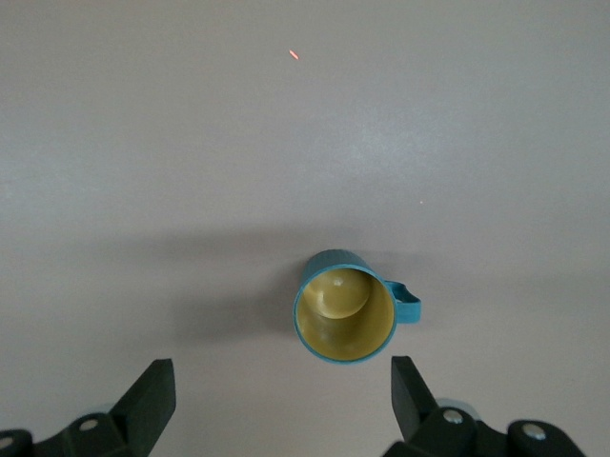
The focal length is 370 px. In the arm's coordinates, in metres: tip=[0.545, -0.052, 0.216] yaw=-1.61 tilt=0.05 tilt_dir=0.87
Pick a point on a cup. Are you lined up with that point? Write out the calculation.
Cup: at (343, 307)
Going straight down, the gripper lands at: (302, 270)
Error right in the image ≈ 0.043 m
Error up in the image ≈ -0.038 m
Image right, in the arm's axes = (cos(yaw), sin(yaw)) = (cos(-1.61), sin(-1.61)) = (-0.039, -0.999)
Image up, in the arm's axes = (-sin(yaw), cos(yaw)) = (0.999, -0.039)
Move = error right * image right + error up * image up = 0.043 * (-0.039, -0.999) + (-0.038) * (0.999, -0.039) = (-0.040, -0.041) m
Target = tip + move = (0.545, -0.052) + (-0.040, -0.041) = (0.505, -0.093) m
Length of the move = sqrt((-0.040)^2 + (-0.041)^2) = 0.057 m
Lined up (within 0.02 m)? 0.057 >= 0.02, so no
